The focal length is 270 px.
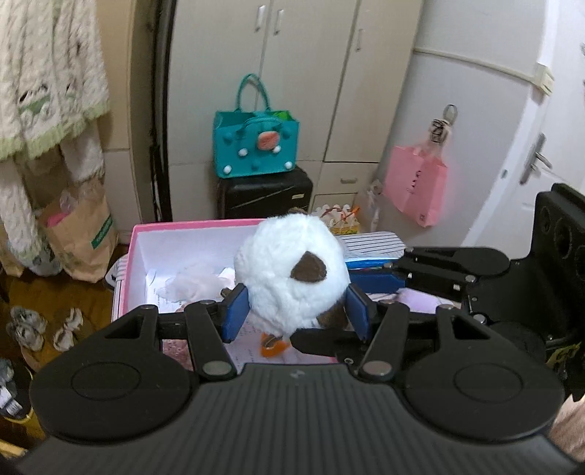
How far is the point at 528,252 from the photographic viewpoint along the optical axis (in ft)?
3.71

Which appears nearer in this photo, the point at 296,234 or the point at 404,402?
the point at 404,402

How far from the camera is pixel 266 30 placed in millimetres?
802

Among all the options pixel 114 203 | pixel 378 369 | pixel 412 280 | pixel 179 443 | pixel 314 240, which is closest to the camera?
pixel 179 443

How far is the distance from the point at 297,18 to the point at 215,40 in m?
0.32

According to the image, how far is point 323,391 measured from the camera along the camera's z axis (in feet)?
0.16

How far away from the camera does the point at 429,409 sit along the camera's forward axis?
0.04m

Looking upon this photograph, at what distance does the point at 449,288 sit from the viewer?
157mm

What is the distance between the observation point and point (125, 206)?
1.13 m

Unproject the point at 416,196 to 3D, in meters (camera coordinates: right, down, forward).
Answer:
(0.506, -0.123, 1.062)

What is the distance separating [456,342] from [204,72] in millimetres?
1026

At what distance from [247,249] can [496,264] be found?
0.17 m

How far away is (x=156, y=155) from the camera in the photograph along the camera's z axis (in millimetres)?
1164

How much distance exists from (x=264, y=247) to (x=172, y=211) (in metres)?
1.10

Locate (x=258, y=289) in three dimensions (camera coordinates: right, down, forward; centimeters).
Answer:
(-2.0, 3.5, 14.6)

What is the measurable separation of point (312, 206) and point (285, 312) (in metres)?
1.30

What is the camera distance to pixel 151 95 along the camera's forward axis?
1020mm

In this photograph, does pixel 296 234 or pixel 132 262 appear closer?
pixel 296 234

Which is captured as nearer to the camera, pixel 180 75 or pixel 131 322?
pixel 131 322

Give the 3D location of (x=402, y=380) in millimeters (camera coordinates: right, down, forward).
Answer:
(25, 36, 53)

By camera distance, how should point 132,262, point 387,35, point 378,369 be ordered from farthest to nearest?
point 387,35
point 132,262
point 378,369

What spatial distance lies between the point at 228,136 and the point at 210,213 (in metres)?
0.48

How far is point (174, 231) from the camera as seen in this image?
0.35 m
